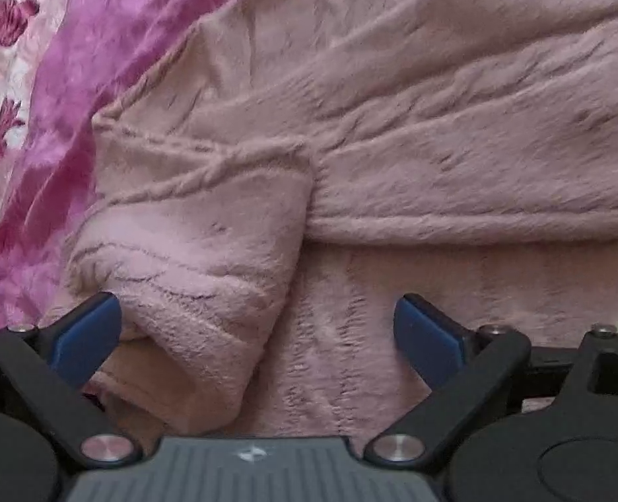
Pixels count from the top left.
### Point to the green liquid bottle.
not in the image

### Locate the cuff and estimate the distance from the camera (cm).
[203, 273], 17.8 cm

### Give the depth of pixel [453, 181] relative to the camera.
approx. 15.3 cm

